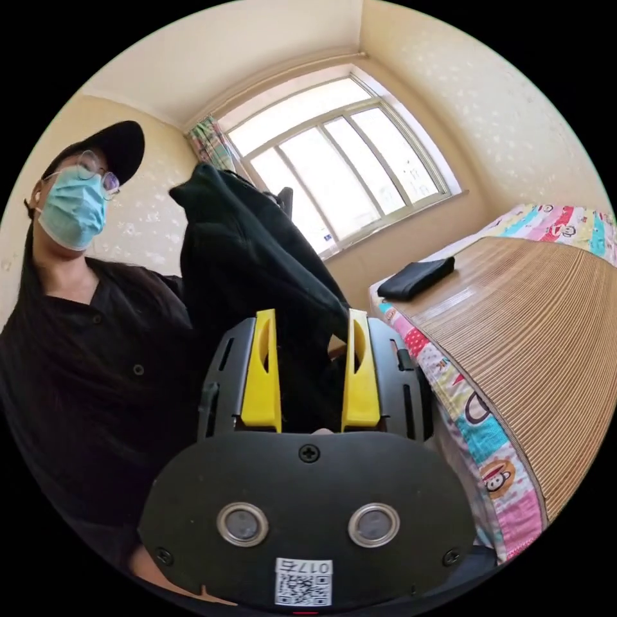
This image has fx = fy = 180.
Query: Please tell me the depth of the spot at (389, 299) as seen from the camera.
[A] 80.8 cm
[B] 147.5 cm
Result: [A]
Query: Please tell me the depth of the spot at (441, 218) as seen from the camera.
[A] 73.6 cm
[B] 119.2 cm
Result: [B]
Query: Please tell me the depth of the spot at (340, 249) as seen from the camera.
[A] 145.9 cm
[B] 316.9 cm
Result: [A]
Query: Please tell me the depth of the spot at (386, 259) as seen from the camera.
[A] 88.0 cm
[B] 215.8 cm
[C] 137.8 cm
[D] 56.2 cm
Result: [C]
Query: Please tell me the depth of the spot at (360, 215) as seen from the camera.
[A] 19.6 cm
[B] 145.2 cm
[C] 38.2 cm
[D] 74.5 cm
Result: [B]
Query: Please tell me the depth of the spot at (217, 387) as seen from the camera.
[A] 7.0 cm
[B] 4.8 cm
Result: [A]
